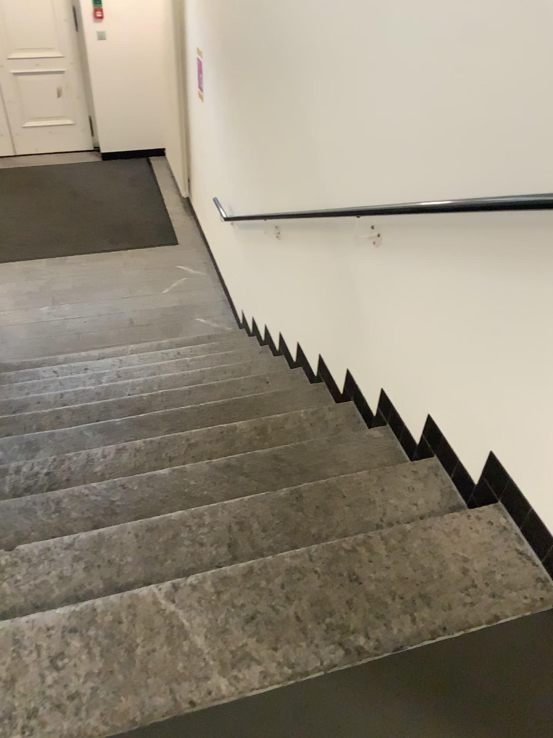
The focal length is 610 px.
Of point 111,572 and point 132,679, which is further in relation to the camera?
point 111,572

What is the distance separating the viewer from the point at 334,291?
2742 millimetres

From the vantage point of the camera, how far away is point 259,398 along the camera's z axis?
2918 mm

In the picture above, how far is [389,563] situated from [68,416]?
6.15 ft

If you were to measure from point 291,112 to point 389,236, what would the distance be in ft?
3.81

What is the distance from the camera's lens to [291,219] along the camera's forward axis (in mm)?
3165

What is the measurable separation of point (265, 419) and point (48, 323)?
2761 mm

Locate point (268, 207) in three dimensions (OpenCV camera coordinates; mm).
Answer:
(-48, -928, 3522)

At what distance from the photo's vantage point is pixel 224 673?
1.30 metres

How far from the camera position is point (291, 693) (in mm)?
1276

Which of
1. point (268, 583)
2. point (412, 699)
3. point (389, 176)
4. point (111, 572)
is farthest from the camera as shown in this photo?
point (389, 176)

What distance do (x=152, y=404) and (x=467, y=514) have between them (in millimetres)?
1732

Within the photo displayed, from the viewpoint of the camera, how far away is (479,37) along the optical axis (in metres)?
1.46

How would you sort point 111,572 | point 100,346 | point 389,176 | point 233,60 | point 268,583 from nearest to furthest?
point 268,583 < point 111,572 < point 389,176 < point 233,60 < point 100,346

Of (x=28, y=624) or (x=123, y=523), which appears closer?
(x=28, y=624)

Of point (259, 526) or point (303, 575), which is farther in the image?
point (259, 526)

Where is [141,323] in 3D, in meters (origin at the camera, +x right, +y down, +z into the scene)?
(-1.04, -0.35, 4.69)

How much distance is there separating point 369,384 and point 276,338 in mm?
1304

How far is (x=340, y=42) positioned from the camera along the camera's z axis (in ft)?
7.36

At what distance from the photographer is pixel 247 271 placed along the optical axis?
425 centimetres

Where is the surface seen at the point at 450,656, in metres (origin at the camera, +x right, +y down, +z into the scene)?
(0.38, 0.62, 1.34)

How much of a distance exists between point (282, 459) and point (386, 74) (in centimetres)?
132

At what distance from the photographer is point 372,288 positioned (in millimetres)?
2333
